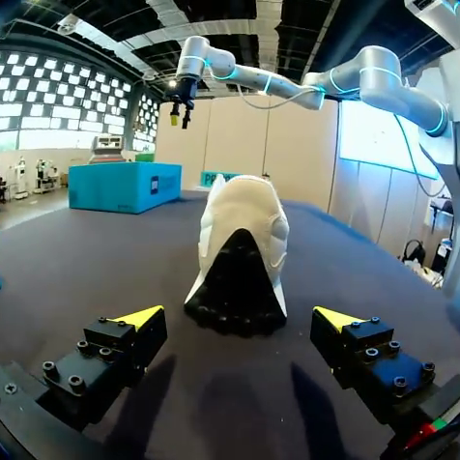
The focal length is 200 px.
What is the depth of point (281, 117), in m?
2.056
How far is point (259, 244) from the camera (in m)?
0.145
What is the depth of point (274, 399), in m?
0.096
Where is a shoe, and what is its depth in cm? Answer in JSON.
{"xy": [240, 251], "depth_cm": 14.0}
